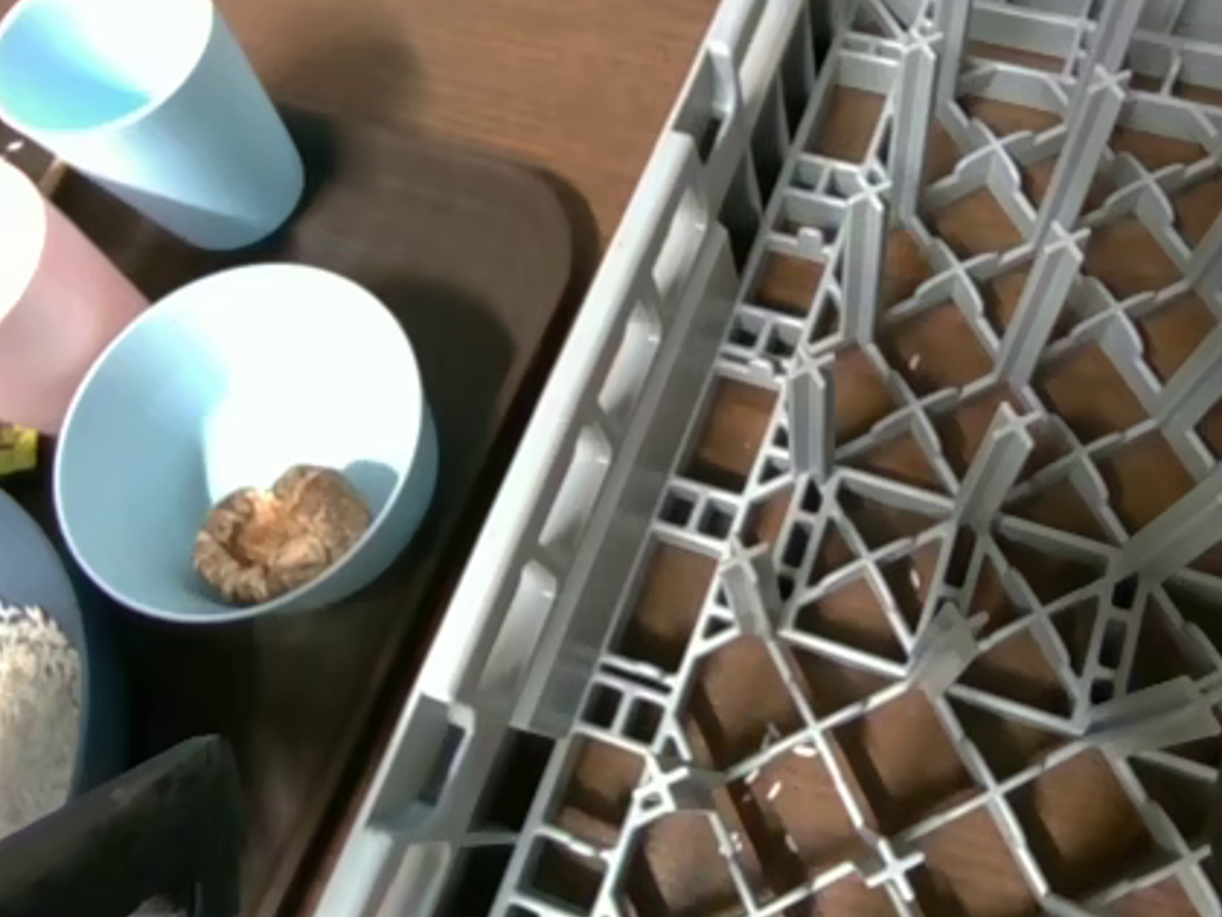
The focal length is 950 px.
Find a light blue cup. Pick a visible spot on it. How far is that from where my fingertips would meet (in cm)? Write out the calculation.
Where the fingertips would meet: at (730, 817), depth ≈ 9.5 cm
Light blue cup: at (155, 112), depth ≈ 29.7 cm
Ahead = object depth - fingertip depth = 29.7 - 9.5 = 20.2 cm
Right of the fingertips ≈ -18.3 cm
Down from the fingertips ≈ -14.8 cm
Distance = √(ahead² + right² + down²) = √(20.2² + (-18.3)² + (-14.8)²) = 31.0 cm
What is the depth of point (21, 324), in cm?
28.4
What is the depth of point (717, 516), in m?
0.31
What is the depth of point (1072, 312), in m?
0.32
